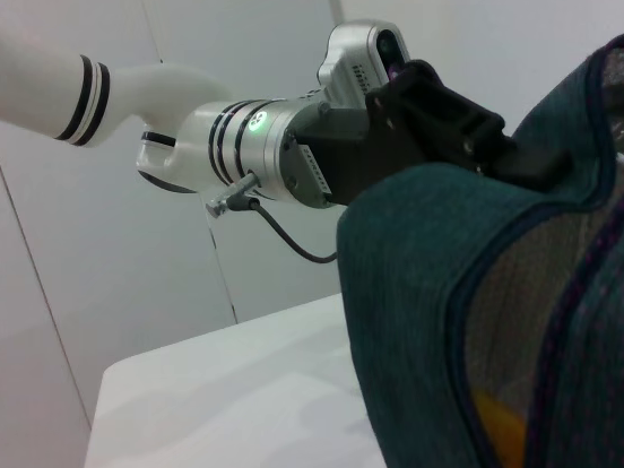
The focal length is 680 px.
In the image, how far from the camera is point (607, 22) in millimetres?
669

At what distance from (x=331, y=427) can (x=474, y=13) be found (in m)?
0.61

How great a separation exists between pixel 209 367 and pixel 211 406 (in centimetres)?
8.3

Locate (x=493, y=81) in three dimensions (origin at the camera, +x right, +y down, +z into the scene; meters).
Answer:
(0.232, -0.195, 0.886)

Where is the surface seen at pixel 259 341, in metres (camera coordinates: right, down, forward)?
(-0.053, 0.109, 0.690)

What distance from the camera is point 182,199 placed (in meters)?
1.38

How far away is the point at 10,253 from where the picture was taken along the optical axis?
4.450 feet

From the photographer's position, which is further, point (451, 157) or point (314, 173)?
point (314, 173)

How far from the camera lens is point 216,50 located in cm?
133.5

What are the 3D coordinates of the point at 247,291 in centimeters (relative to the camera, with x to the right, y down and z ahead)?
(-13.7, 12.0, 143.5)

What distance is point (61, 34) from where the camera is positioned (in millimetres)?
1290

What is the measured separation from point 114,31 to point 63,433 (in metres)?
0.83

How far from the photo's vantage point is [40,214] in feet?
4.43

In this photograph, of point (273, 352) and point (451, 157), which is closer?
point (451, 157)

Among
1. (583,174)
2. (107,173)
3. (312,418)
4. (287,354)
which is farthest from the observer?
(107,173)

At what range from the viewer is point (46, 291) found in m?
1.38

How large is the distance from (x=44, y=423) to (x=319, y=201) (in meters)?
1.22

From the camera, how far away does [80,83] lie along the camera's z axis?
1.547 feet

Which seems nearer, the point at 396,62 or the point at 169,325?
the point at 396,62

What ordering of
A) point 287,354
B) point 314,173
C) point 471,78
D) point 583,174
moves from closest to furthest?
1. point 583,174
2. point 314,173
3. point 287,354
4. point 471,78

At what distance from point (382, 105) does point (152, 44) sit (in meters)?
1.10

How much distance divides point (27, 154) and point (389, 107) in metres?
1.18

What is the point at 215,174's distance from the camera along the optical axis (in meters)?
0.48
